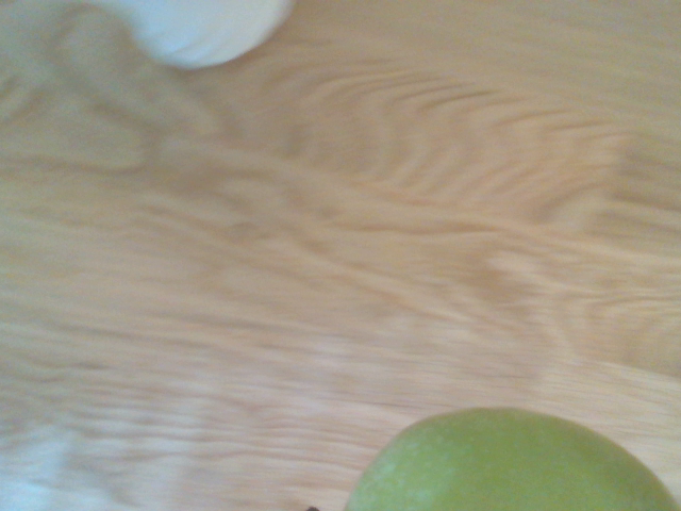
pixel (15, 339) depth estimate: 0.291 m.
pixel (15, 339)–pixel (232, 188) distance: 0.117 m.
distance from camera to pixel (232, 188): 0.302 m.
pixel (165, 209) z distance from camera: 0.297 m.
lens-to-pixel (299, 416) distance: 0.296 m.
